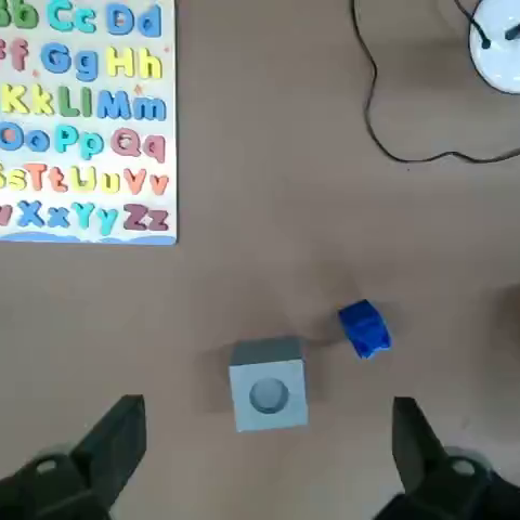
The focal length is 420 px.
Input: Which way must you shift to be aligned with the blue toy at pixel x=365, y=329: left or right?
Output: right
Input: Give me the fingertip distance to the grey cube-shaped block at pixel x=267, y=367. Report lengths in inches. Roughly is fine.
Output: about 14 inches
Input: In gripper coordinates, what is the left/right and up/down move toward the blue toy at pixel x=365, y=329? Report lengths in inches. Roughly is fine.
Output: 4 inches right, 3 inches down
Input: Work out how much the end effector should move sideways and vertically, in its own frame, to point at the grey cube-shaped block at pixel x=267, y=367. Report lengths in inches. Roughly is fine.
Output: 1 inch to the left, 5 inches down
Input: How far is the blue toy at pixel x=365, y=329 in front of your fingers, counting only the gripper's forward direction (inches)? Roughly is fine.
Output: about 14 inches
